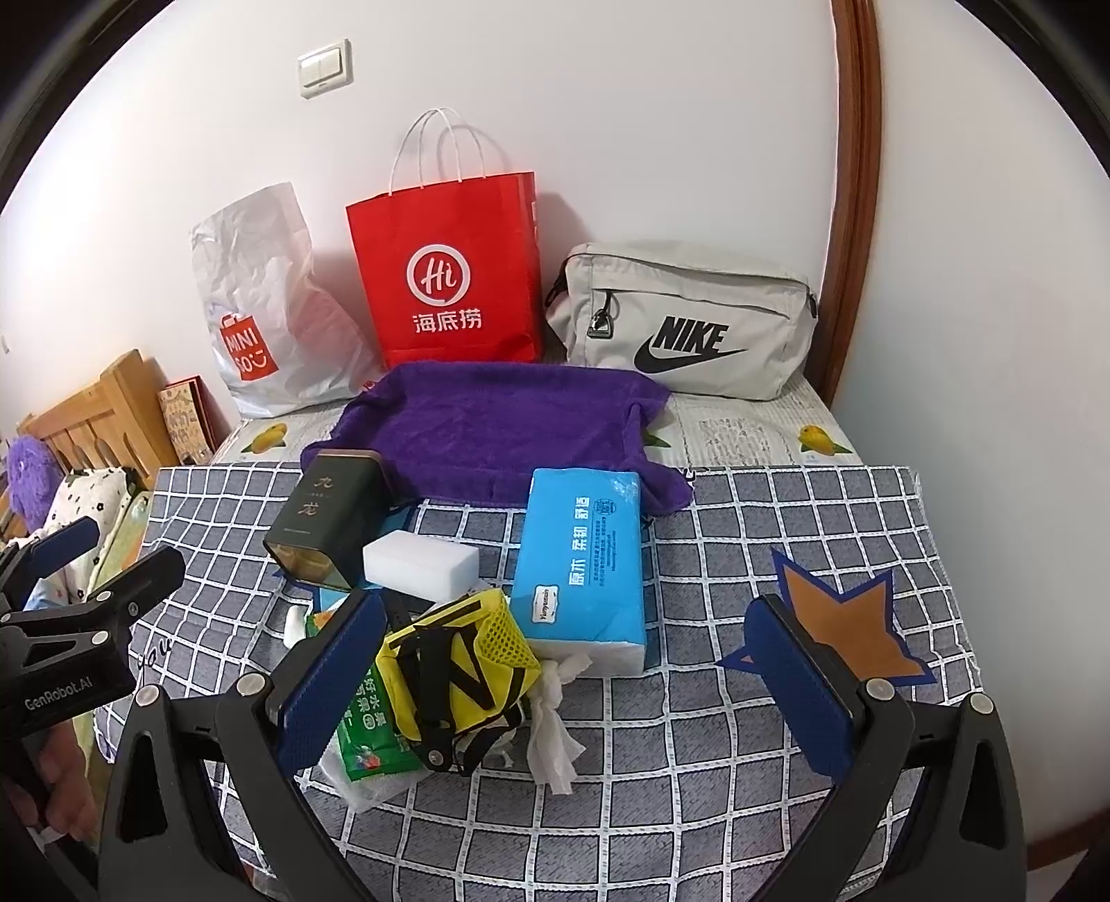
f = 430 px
Where in 3D space is the blue tissue pack, relative to the camera? Use the camera axes x right, y down, z forward and give the answer in inches.

(0.5, 2.2, 11.2)

so where's the sponge relative to the camera? x, y, z please, in inches, axes x right, y down, z forward.

(-4.2, 2.7, 11.9)

What is the position of the orange star in inches, measured from the camera along the axes x right, y down, z forward?

(9.2, 4.8, 11.2)

Could you estimate the x, y, z coordinates of the grey pouch relative to the camera? I'd like them in inches, and the axes are x right, y down, z forward.

(5.6, -7.3, 19.1)

